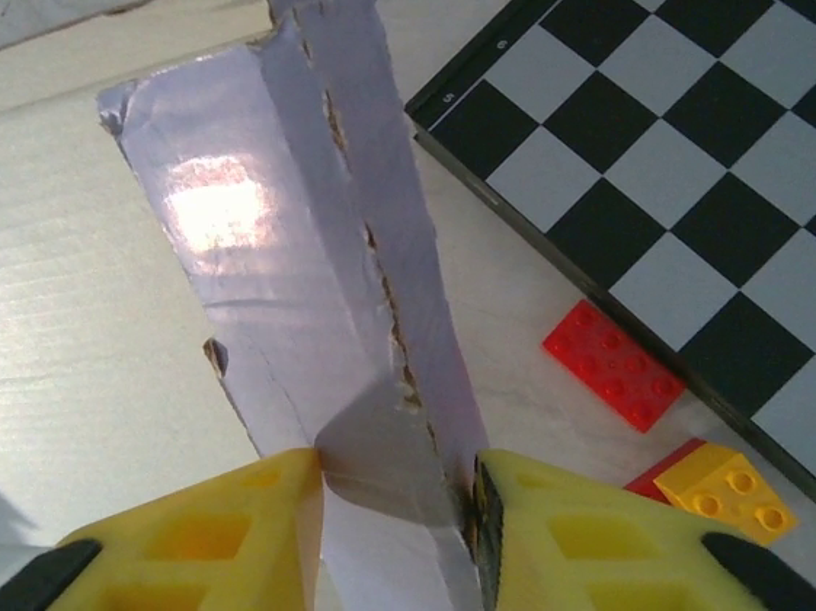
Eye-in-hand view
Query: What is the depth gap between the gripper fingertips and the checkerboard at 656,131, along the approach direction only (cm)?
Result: 20.7 centimetres.
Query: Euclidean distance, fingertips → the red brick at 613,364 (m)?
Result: 0.215 metres.
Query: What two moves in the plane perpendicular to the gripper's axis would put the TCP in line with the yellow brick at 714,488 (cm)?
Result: Right: 13.0 centimetres, down: 10.9 centimetres.
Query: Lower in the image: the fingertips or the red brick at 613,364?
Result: The fingertips.
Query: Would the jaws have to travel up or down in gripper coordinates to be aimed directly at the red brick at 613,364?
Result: Down.
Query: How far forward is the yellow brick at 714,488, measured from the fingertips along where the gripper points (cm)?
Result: 9.7 centimetres.
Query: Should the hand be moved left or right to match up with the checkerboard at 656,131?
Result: Right.
